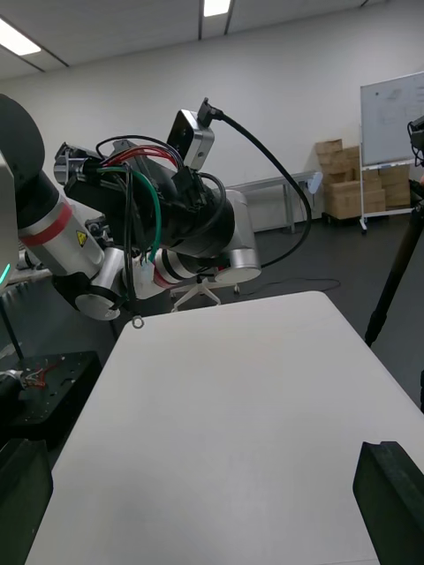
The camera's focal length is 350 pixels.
**Question:** Is it the case that point [105, 71] is closer to the camera than point [134, 501]?
**Answer:** no

**Question:** Estimate depth: point [28, 337]. Round it. Tell me briefly.
**Answer:** 11 feet.

**Question:** How far away from the viewer does point [254, 186] sit? Round it. Tell me briefly.
**Answer:** The camera is 17 feet from point [254, 186].

**Question:** Please verify whether the lens is less than 4.9 feet from point [297, 282].
**Answer:** no

**Question:** Let me know the depth of point [110, 268]. Round it. Tell me briefly.
**Answer:** Looks like 2 feet.

**Question:** How far from point [254, 186] is point [140, 432]? Round it. Tell me briefly.
**Answer:** approx 16 feet

